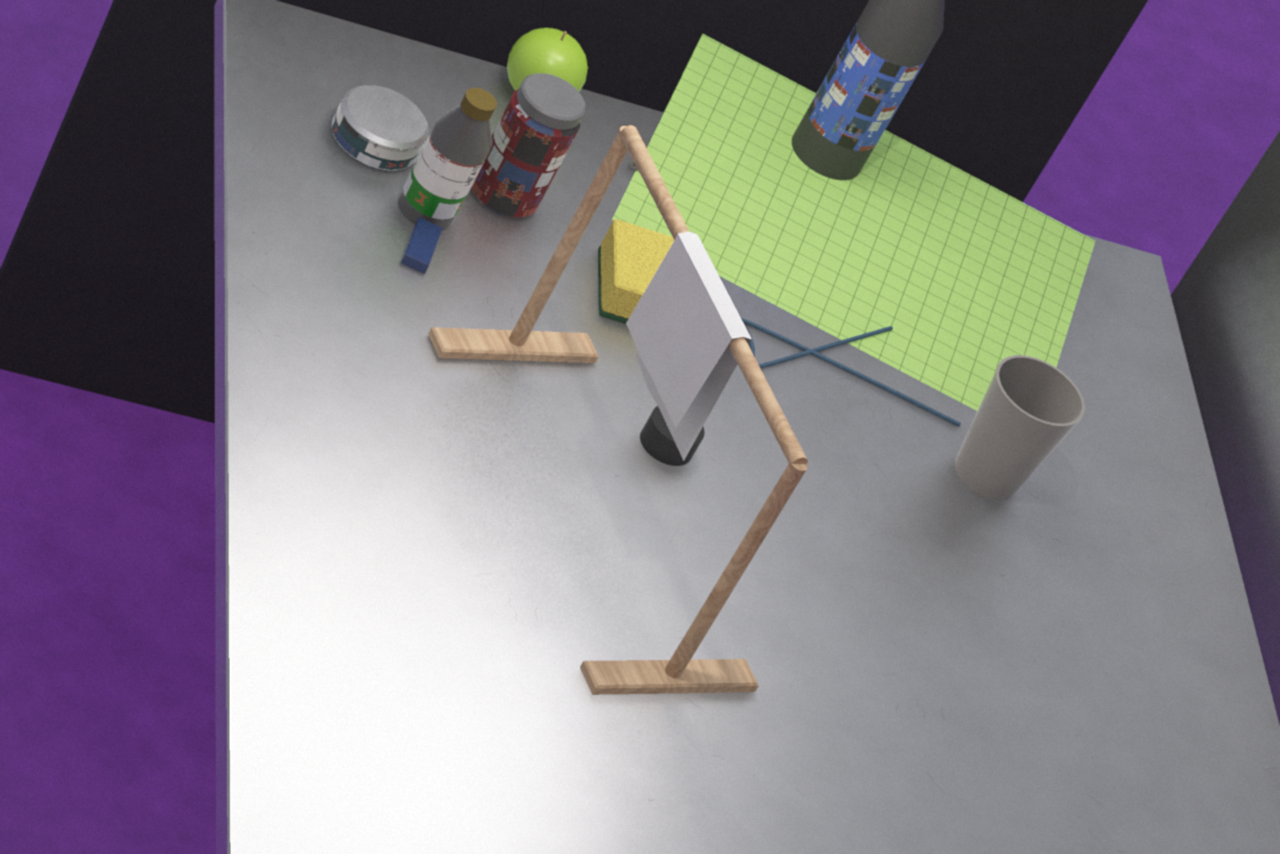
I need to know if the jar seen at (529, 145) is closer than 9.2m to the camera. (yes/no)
Yes
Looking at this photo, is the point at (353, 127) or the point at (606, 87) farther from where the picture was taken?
The point at (606, 87)
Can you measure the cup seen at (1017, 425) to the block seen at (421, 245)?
0.56m
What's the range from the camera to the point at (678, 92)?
4.11m
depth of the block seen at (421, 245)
3.75m
